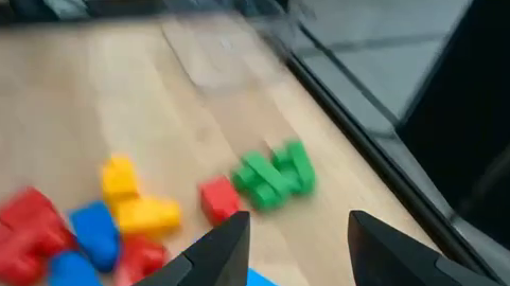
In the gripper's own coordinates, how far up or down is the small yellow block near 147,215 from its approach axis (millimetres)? The TCP, moving up or down in the tool frame to center on the small yellow block near 147,215, needs to go 101 mm down.
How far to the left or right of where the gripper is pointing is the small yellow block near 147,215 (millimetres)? Seen from the wrist camera, the small yellow block near 147,215 is offset from the fingertips by 122 mm to the left.
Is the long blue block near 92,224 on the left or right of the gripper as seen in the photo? The long blue block near 92,224 lies to the gripper's left.
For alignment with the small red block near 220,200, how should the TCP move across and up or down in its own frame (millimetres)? To line the gripper up with the small red block near 220,200 in its own frame, it should move 57 mm to the left and 99 mm down.
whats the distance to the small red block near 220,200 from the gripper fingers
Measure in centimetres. Straight-line range from the fingertips to the small red block near 220,200: 24.0 cm.
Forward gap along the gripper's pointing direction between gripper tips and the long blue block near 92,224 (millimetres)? Along the tool axis, the long blue block near 92,224 sits beyond the tool tip by 170 mm.
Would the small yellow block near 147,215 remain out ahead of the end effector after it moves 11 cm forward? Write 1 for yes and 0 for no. 1
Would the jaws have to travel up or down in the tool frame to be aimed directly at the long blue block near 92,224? To aim directly at the long blue block near 92,224, the end effector must shift, in its own frame, down.
